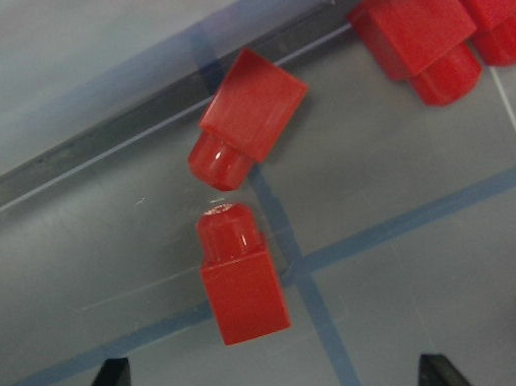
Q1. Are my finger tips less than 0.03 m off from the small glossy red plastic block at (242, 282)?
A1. no

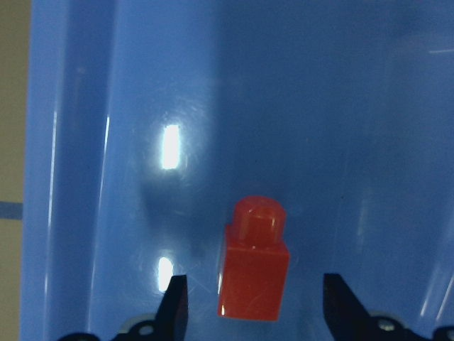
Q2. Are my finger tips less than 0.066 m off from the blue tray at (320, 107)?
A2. no

